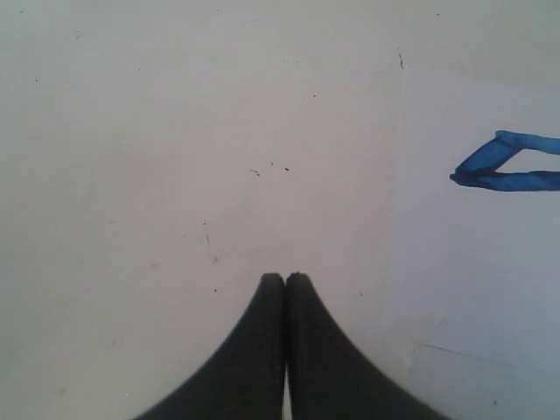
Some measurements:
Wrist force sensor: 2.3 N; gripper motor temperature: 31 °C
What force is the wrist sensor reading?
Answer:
2.3 N
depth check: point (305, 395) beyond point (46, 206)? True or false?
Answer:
false
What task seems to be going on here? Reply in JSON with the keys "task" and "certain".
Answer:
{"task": "possibly reaching for or handling a blue cloth-like strip on a pale surface", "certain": false}
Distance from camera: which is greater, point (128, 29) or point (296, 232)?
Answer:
point (128, 29)
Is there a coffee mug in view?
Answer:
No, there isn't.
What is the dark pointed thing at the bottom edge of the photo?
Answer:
It looks like the camera's own gripper, with its fingers close together.
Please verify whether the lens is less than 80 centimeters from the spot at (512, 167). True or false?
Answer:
true
